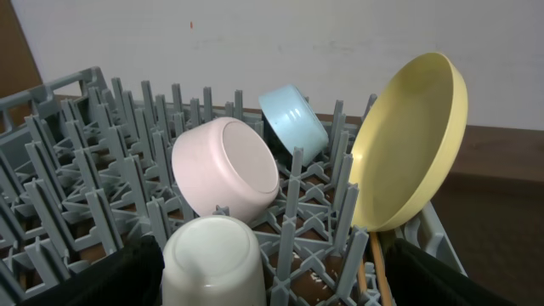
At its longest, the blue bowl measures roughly 0.102 m.
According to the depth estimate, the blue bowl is 0.341 m from the camera.
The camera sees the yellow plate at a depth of 0.281 m.
